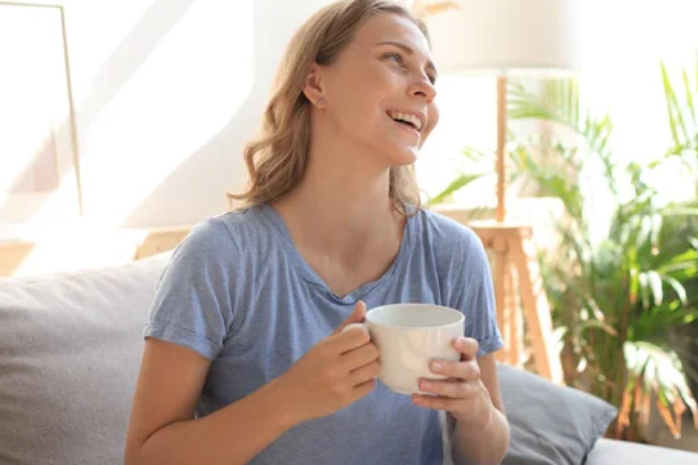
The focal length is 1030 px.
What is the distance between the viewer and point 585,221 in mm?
3531

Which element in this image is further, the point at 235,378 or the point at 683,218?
the point at 683,218

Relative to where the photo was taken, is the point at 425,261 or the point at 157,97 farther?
the point at 157,97

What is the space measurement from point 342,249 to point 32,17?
1245 millimetres

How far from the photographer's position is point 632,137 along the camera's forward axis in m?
3.88

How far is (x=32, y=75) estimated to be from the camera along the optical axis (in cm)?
233

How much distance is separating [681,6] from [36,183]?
2508 mm

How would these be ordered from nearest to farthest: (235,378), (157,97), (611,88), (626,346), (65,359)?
1. (235,378)
2. (65,359)
3. (157,97)
4. (626,346)
5. (611,88)

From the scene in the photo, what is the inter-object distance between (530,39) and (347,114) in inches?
56.3

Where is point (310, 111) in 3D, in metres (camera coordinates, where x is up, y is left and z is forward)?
(0.18, 0.06, 1.52)

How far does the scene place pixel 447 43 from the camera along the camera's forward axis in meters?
2.81

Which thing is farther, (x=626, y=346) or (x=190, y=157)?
(x=626, y=346)

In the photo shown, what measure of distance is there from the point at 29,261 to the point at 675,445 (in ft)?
7.89

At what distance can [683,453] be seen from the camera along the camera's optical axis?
6.29 feet

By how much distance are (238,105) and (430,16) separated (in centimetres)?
58

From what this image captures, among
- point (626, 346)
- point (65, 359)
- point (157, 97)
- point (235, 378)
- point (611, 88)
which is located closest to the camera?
point (235, 378)

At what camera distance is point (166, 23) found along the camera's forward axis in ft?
8.68

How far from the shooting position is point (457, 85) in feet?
11.6

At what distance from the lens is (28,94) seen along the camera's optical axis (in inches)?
91.6

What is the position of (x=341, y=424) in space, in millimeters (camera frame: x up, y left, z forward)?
(-252, 10, 1350)

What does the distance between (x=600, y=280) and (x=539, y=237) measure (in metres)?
0.38

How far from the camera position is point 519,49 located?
8.93 ft

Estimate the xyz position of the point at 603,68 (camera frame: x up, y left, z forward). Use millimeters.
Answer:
(626, -971, 3922)
